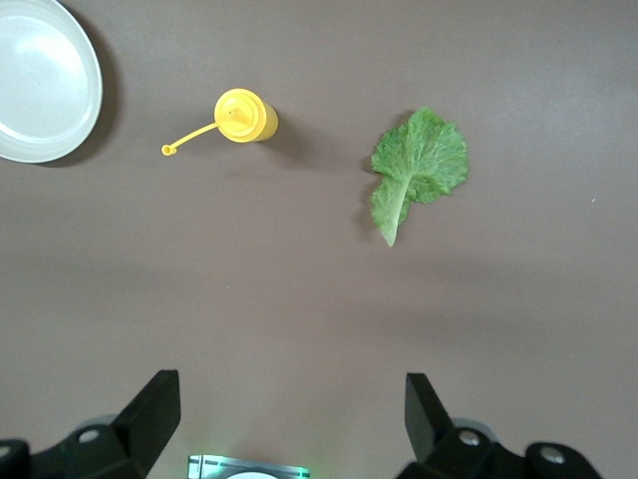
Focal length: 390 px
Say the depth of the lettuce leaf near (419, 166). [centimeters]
48.5 centimeters

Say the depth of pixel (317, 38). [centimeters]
46.6 centimeters

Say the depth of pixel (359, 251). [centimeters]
53.6 centimeters

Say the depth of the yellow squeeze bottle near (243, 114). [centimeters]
34.3 centimeters

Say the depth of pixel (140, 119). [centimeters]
48.7 centimeters

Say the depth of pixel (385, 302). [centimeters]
55.5 centimeters

